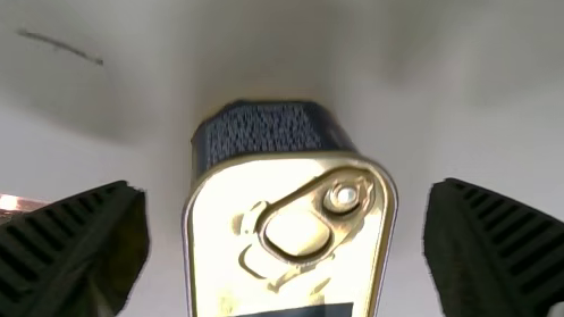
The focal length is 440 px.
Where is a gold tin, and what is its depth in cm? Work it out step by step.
Pixel: (259, 285)
Edges: (185, 261), (385, 261)
Size in pixels = 385 - 185 = 200 px
True size ≈ 5.2 cm
Distance from the camera = focal length × true size / size in pixels = 440 × 5.2 / 200 = 11.4 cm
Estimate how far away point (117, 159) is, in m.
0.144
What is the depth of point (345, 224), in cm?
11.2
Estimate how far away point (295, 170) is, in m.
0.104
